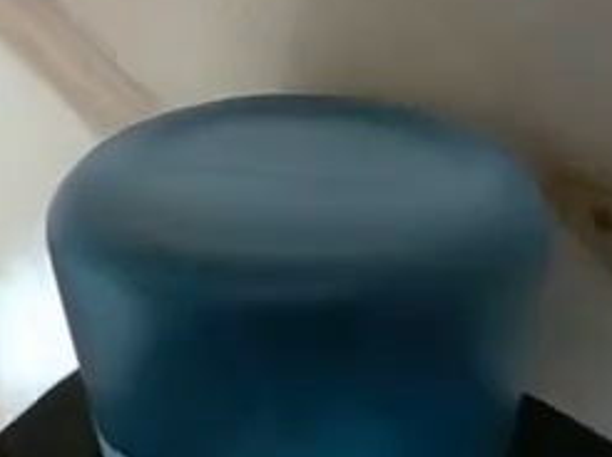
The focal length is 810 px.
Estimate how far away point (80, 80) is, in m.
0.115
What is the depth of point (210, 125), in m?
0.086
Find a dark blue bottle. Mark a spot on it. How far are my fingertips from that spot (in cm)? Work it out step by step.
Where the fingertips would meet: pixel (278, 379), depth ~ 11.0 cm
Dark blue bottle: pixel (284, 331), depth ~ 6.2 cm
Forward = object depth - fingertip depth = 6.2 - 11.0 = -4.8 cm
Right of the fingertips ~ -0.4 cm
Down from the fingertips ~ -1.2 cm
Distance = sqrt(forward**2 + right**2 + down**2) = sqrt((-4.8)**2 + (-0.4)**2 + (-1.2)**2) = 5.0 cm
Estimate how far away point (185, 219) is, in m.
0.070
